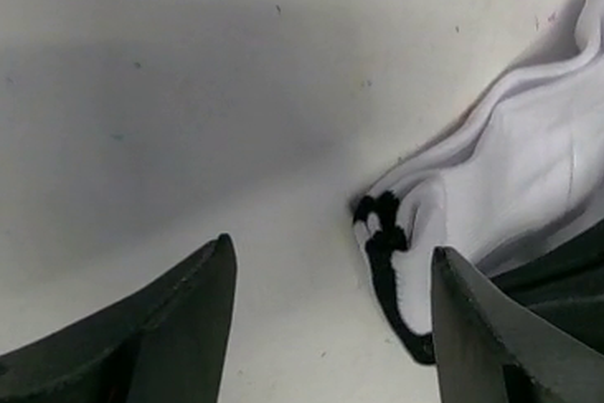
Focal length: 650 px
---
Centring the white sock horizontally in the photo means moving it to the left.
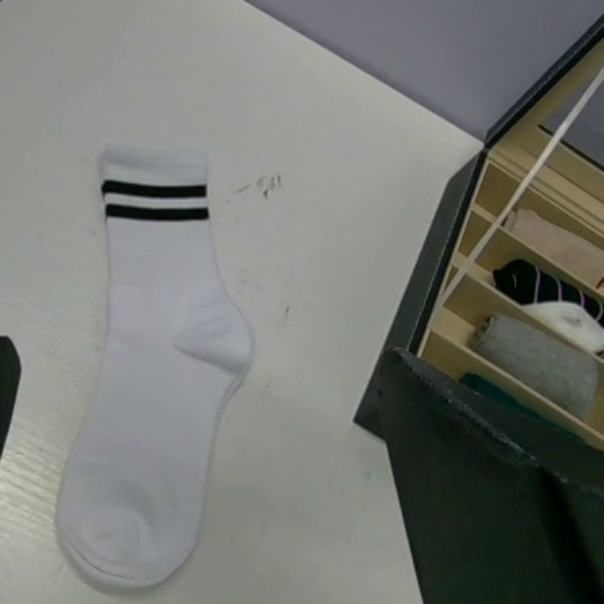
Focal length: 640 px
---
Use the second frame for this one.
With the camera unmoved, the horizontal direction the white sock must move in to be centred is right.
